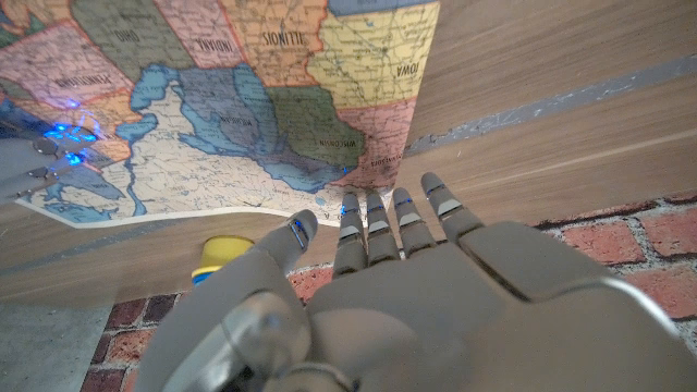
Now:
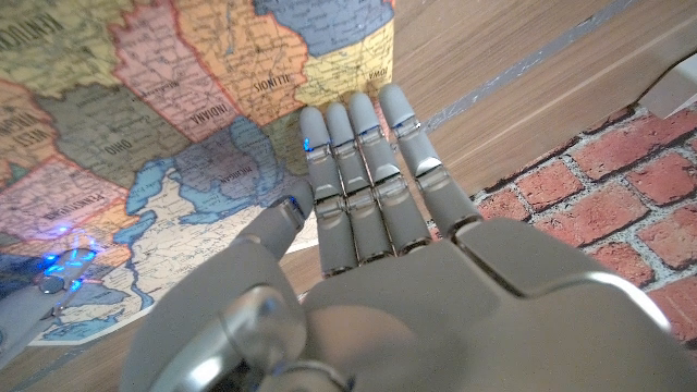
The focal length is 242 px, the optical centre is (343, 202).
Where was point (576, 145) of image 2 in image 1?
[650, 211]
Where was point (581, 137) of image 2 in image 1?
[659, 204]
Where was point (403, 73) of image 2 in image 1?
[461, 56]
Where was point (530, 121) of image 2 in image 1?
[599, 161]
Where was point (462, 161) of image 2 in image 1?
[505, 183]
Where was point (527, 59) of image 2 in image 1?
[614, 82]
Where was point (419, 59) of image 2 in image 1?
[483, 44]
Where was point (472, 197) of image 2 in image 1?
hidden
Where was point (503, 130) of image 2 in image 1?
[563, 161]
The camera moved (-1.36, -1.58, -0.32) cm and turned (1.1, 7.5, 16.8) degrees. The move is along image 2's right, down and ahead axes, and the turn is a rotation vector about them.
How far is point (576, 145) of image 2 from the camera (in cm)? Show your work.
In image 1: (650, 211)
Lens distortion: small
Corrected for the turn = (650, 211) rotated by (-1.1, -7.5, -16.8) degrees = (570, 141)
Shift in x = 570 − 576 = -6 px, too small to triangulate
Depth ≈ 42.7 cm
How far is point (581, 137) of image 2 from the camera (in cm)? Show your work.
In image 1: (659, 204)
Lens distortion: small
Corrected for the turn = (659, 204) rotated by (-1.1, -7.5, -16.8) degrees = (575, 134)
Shift in x = 575 − 581 = -6 px, too small to triangulate
Depth ≈ 42.9 cm
